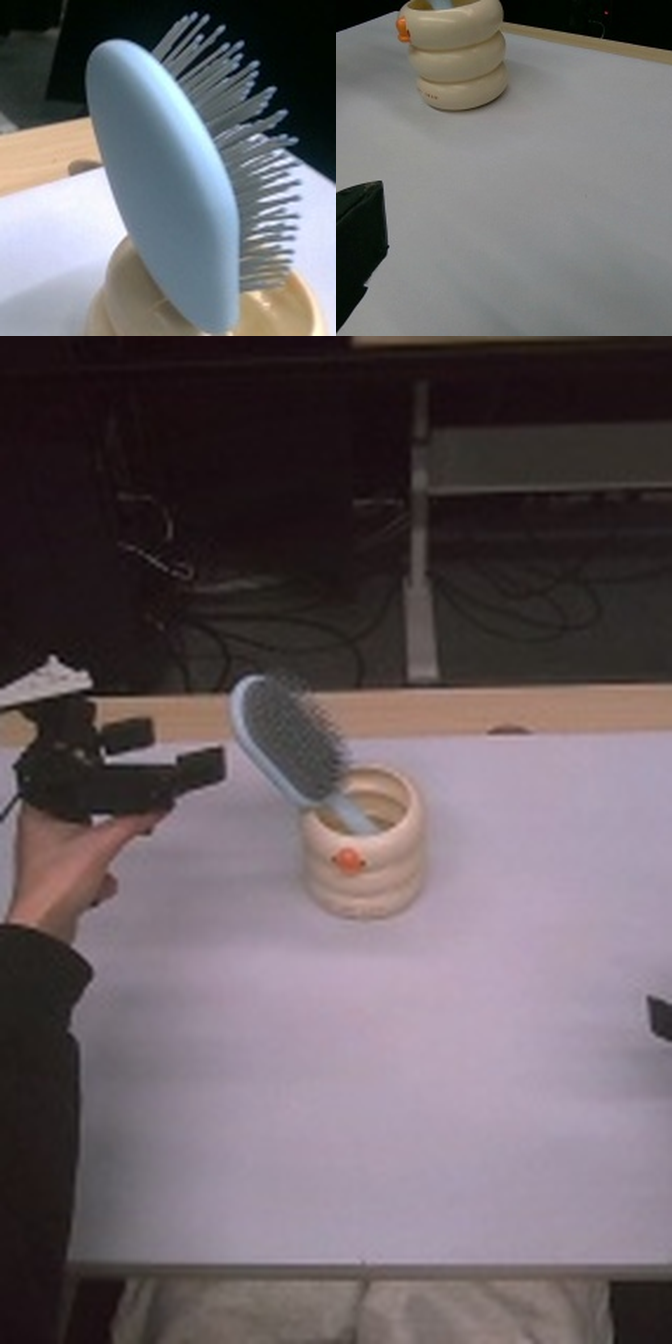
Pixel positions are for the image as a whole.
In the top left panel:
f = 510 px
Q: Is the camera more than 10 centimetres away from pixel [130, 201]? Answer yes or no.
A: Yes
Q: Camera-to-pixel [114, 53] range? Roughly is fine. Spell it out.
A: Thirteen centimetres
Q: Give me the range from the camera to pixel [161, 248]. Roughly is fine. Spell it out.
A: Sixteen centimetres
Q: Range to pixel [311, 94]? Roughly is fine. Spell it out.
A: One hundred thirty-two centimetres
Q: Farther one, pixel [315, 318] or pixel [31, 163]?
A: Pixel [31, 163]
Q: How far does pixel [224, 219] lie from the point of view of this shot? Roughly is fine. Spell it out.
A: Thirteen centimetres
